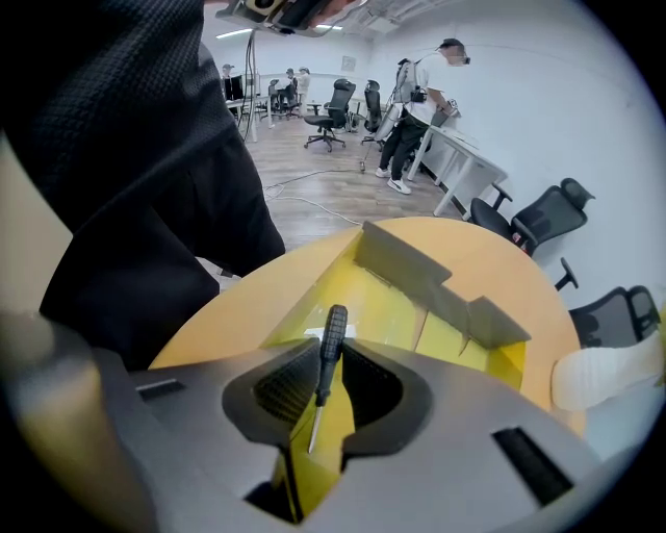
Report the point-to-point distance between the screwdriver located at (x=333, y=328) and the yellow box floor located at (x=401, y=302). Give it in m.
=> approximately 0.07 metres
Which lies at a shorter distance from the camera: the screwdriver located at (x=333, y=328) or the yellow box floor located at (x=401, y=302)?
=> the screwdriver
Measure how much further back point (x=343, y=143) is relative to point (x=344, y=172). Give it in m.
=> approximately 0.45 metres
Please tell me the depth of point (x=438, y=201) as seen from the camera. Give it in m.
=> approximately 1.68 metres
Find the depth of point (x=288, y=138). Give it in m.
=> approximately 2.33 metres
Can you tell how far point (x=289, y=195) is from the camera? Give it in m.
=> approximately 1.42 metres
